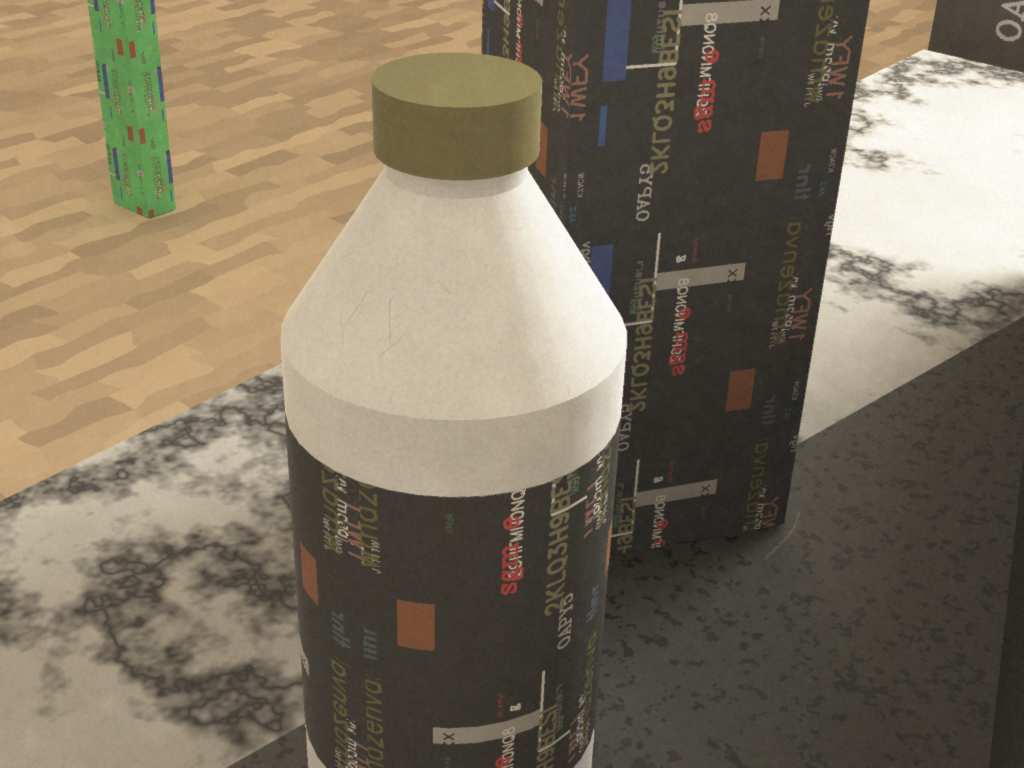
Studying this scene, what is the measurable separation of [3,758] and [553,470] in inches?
6.31

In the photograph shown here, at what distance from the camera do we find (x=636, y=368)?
0.358 metres

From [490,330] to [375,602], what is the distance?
0.061 meters

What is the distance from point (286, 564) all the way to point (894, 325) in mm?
258

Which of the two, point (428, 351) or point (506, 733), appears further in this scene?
point (506, 733)

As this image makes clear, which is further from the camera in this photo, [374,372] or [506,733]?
[506,733]

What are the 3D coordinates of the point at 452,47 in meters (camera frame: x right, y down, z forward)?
(-0.150, -0.848, 3.438)

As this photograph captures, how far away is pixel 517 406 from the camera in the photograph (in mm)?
239

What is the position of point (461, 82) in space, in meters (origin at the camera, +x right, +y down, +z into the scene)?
(-0.009, -0.053, 0.238)

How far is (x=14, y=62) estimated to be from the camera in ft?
10.612

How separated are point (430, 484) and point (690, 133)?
0.128m

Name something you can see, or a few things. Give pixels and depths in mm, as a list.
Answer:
- bottle (452,444): 239 mm

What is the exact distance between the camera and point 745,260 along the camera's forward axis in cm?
35.1

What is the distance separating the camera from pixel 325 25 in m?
3.568

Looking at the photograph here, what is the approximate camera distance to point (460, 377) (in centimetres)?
23.7

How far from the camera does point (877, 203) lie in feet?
2.023

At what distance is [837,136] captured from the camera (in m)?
0.341

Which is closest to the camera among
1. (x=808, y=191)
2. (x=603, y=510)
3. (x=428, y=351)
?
(x=428, y=351)
